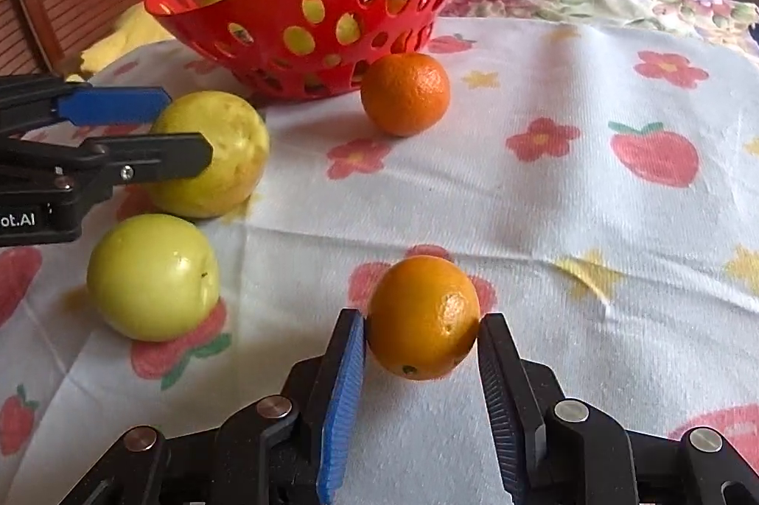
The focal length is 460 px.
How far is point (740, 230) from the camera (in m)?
0.16
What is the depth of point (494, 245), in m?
0.17
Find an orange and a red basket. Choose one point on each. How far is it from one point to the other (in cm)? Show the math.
Orange: pixel (425, 310), depth ~ 11.3 cm
Red basket: pixel (303, 34), depth ~ 21.4 cm
Difference across the image ~ 12.8 cm
Depth difference = 21.4 - 11.3 = 10.1 cm
Straight-line distance = sqrt(difference across the image**2 + depth difference**2) = sqrt(12.8**2 + 10.1**2) = 16.3 cm
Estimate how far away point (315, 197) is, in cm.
21.0
